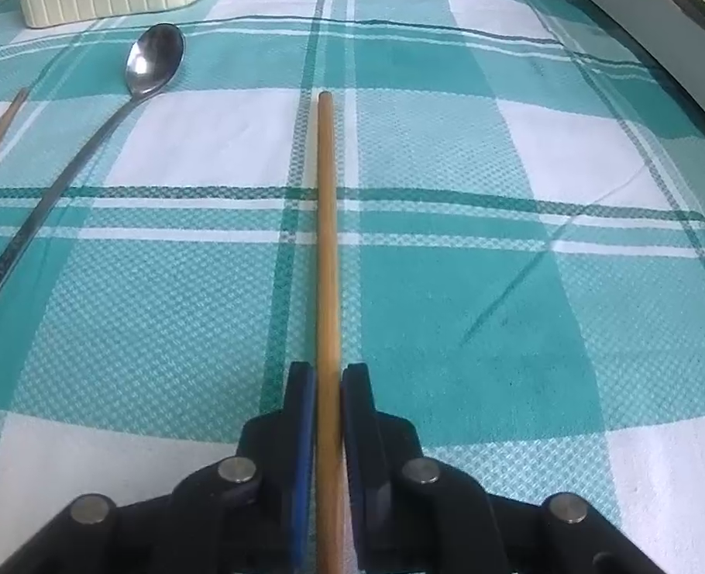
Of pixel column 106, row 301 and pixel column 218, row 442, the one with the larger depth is pixel column 106, row 301.
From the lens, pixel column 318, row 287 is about 14.7 cm away.
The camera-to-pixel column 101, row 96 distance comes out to 20.9 cm.
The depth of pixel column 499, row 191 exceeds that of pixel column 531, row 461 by 6.5 cm.
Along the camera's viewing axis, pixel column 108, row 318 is 13.4 cm out.
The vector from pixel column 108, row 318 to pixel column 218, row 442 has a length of 5.5 cm.
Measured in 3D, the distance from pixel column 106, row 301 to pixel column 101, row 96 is 13.6 cm.
